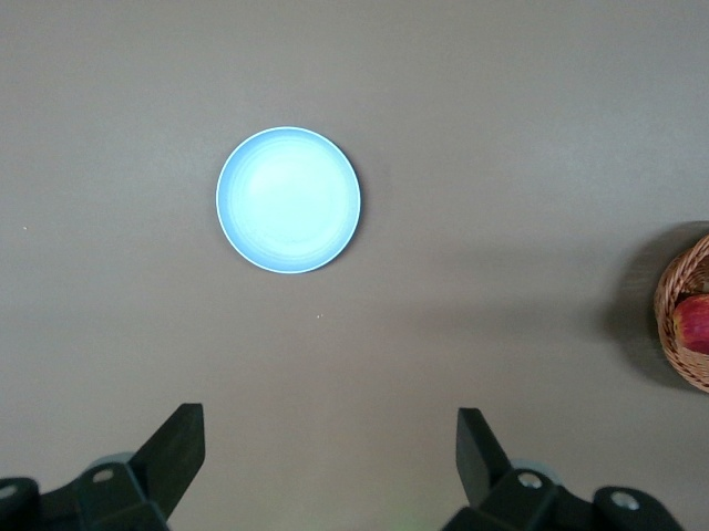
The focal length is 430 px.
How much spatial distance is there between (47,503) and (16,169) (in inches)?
27.53

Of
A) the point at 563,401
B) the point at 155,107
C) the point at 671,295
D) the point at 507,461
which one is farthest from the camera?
the point at 563,401

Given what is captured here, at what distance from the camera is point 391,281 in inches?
24.57

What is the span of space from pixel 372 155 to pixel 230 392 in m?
0.415

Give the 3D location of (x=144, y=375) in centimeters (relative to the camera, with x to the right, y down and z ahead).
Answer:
(-33.1, 16.4, 66.3)

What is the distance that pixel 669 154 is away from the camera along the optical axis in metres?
0.583

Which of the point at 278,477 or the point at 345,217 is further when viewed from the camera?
the point at 278,477

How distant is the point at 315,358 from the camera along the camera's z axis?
2.124 ft

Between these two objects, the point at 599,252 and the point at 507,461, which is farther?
the point at 599,252

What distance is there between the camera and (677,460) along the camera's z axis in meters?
0.651

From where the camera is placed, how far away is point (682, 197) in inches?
23.28

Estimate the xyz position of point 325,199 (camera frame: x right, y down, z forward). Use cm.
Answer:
(-4.6, -9.9, 60.2)

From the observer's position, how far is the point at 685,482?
0.656 metres

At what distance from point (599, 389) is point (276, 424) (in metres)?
0.494

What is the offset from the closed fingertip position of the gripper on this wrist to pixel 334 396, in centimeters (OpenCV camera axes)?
(-2.6, 13.1, 49.2)

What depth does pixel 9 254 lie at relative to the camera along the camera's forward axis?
0.640 m

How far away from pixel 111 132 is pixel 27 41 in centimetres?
16.2

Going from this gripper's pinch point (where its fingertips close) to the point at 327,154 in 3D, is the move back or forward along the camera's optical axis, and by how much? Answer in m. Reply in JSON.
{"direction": "forward", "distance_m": 0.423}

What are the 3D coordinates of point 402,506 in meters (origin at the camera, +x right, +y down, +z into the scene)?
(0.071, 0.377, 0.681)

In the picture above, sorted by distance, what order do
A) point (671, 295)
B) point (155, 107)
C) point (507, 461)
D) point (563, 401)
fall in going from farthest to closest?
point (563, 401), point (155, 107), point (671, 295), point (507, 461)

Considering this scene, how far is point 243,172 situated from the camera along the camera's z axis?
23.49 inches

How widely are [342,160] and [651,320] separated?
1.647ft

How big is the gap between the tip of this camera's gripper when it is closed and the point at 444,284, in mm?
480

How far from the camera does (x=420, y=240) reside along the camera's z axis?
613 millimetres

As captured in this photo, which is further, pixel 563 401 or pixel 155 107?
pixel 563 401

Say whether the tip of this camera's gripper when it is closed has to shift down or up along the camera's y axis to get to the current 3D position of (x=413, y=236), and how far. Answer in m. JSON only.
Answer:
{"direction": "up", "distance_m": 0.111}

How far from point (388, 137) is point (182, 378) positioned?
0.476 metres
